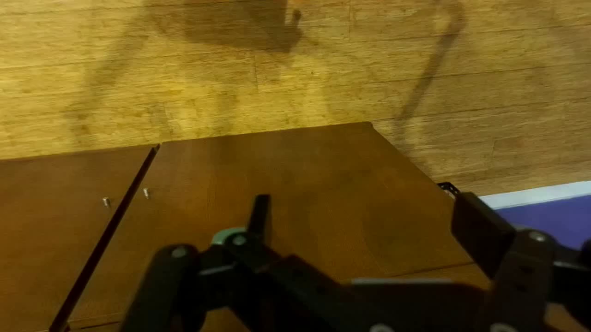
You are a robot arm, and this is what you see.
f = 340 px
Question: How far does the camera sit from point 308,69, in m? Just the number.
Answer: 1.156

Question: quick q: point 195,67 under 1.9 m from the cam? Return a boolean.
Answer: true

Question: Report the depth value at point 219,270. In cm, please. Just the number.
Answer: 11.2

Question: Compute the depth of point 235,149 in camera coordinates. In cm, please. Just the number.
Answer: 106.8

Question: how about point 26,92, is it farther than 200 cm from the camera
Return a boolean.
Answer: false

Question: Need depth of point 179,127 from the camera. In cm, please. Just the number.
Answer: 117.1

